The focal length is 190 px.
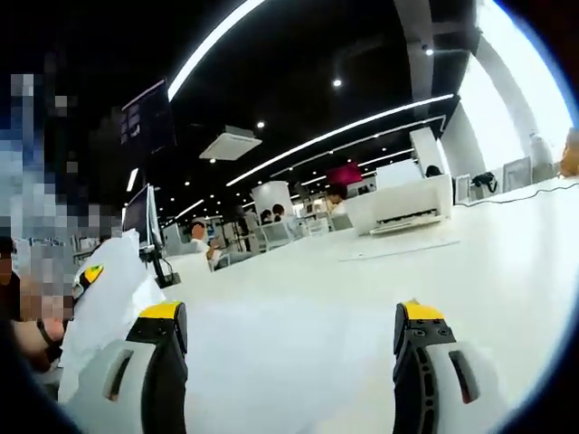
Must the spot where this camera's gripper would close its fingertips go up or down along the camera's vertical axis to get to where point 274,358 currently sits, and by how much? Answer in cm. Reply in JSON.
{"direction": "down", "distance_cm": 6.7}

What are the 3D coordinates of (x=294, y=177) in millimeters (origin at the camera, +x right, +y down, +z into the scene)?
(138, -1290, 5757)

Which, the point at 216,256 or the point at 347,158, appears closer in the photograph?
the point at 216,256

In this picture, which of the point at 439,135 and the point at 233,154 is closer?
the point at 233,154

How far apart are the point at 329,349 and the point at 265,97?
123.09 inches

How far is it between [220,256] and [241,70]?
263.8cm

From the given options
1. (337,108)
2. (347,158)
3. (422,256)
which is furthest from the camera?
(347,158)

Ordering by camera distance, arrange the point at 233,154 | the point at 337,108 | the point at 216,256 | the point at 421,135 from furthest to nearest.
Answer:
the point at 421,135
the point at 233,154
the point at 337,108
the point at 216,256

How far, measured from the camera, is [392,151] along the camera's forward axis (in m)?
5.19

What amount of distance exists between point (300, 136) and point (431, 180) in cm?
392.5

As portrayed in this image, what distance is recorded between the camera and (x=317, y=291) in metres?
0.28

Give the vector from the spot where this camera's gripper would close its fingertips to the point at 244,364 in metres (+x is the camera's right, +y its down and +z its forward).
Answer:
(-0.051, 0.073, 0.002)

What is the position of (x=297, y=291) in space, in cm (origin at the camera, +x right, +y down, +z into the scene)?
(1.2, 11.9, 30.0)

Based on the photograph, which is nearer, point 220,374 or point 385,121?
point 220,374

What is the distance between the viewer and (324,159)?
542.3cm

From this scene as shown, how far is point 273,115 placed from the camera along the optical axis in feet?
9.91

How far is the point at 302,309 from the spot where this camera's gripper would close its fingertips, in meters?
0.12

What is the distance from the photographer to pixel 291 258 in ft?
1.99

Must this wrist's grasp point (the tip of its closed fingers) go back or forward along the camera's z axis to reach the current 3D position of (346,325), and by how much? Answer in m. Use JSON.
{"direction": "forward", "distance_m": 0.039}

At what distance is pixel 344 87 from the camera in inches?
98.96

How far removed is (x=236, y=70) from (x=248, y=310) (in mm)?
2617

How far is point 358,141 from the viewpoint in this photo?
15.224 feet

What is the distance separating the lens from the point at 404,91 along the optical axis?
8.469 ft

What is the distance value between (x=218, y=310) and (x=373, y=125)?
198.99 inches

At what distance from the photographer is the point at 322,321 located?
18.7 centimetres

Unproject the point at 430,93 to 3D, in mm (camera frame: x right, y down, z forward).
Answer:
(2893, -2608, 2465)

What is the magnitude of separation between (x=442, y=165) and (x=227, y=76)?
5.33 m
